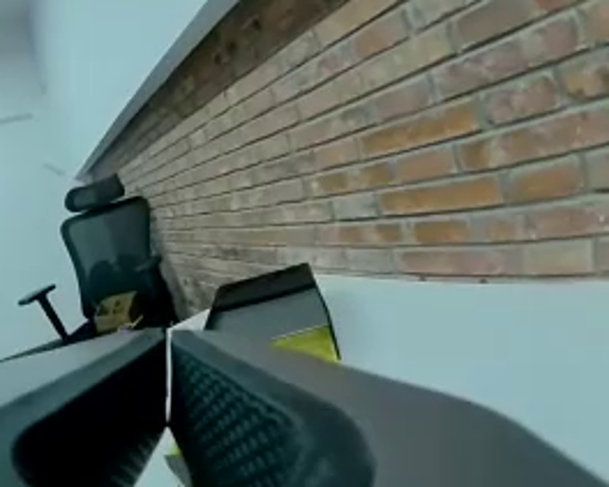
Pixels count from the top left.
Depth-wise, how much farther is the spot at (49,266) than the spot at (324,109) in feet? Say it as you would aloud. -> Five feet.
Depth-wise, how much farther is the spot at (12,109) than the spot at (464,68) in feet? Say it as you would aloud. -> Five feet.
Depth-wise, how much farther is the spot at (79,155) than the box at pixel (268,298) in feet? Say it as you would aloud. -> Four feet.
